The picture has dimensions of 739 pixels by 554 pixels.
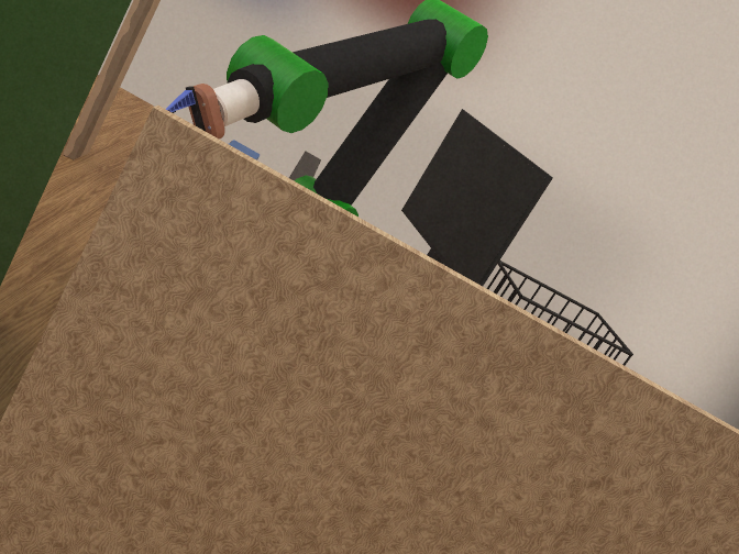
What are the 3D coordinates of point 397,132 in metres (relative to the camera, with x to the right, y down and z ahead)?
(0.054, -0.277, 1.545)

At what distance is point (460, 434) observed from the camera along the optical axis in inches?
37.48

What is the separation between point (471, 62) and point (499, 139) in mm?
404

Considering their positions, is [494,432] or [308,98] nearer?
[494,432]

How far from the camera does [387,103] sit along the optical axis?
5.012 ft

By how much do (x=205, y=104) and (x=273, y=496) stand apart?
0.555 m

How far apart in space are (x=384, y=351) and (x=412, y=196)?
1.329 meters

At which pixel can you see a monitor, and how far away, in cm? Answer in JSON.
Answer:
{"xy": [474, 198], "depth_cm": 193.5}

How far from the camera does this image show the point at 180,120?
2.805 ft

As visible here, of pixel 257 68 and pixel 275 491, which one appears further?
pixel 257 68

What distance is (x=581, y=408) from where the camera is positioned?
93.8 cm

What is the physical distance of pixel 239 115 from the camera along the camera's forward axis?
3.986 feet

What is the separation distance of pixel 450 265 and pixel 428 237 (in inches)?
6.29

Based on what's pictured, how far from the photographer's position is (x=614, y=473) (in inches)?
37.95

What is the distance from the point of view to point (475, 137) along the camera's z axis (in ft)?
6.668

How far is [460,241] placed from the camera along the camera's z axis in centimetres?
192.1

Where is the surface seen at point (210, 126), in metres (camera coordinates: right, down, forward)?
(-0.229, -0.217, 1.180)

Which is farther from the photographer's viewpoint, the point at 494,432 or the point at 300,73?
the point at 300,73
